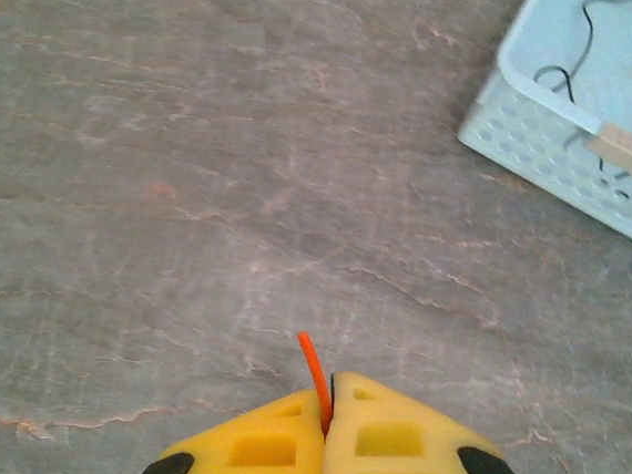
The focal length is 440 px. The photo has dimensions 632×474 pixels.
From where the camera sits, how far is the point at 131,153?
0.285 metres

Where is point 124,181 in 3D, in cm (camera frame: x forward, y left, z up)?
(27.9, 12.2, 3.6)

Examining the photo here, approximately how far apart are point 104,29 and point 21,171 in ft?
0.389

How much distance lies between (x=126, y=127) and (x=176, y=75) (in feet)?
0.169

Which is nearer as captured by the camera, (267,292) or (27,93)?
(267,292)

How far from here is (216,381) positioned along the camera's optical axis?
24.8 cm

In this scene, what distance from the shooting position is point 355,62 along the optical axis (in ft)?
1.057

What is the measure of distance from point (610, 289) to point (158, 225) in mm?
298

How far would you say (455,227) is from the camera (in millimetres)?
290

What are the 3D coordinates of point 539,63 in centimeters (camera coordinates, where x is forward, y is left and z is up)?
(33.2, -17.2, 13.4)

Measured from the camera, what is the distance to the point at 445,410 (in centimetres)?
25.4

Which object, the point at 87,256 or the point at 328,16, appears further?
the point at 328,16

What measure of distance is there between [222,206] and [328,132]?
90 mm

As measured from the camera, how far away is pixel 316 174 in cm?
29.2

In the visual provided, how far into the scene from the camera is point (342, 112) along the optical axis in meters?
0.308

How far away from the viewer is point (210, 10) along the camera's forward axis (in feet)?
1.066

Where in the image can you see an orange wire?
(313, 362)

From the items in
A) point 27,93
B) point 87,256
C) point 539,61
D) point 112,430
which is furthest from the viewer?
point 539,61
